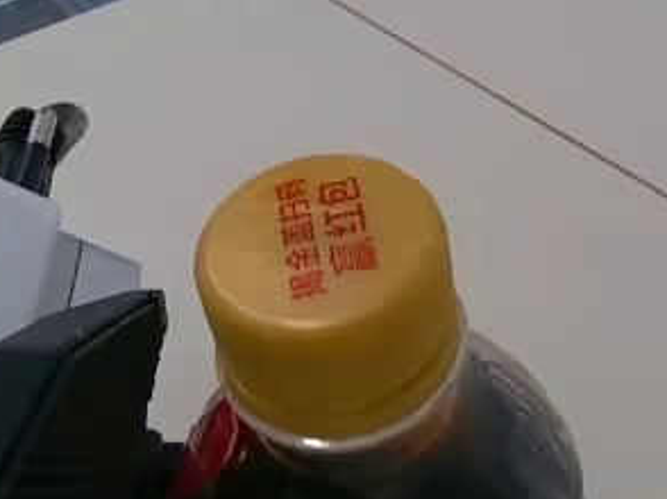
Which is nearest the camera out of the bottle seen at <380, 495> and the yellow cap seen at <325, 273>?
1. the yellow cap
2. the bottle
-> 1.
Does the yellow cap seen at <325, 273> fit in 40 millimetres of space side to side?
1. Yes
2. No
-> 1.
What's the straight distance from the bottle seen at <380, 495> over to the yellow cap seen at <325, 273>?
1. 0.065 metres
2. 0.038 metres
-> 2.
